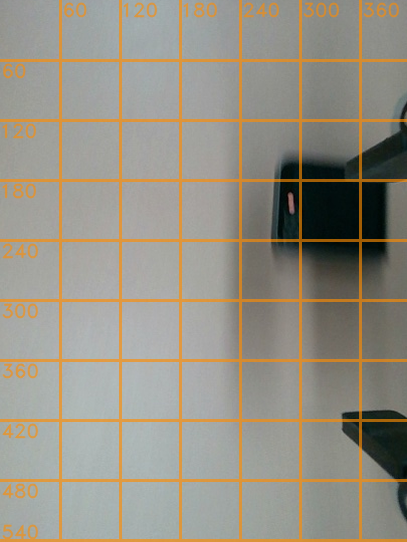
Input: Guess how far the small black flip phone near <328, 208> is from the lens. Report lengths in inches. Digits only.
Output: 11
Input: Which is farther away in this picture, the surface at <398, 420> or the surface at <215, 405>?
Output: surface at <215, 405>
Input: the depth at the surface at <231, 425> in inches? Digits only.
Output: 11
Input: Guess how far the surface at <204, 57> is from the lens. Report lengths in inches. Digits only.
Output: 12
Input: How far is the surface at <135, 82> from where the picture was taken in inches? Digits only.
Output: 12
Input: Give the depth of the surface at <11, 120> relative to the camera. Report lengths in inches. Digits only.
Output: 11
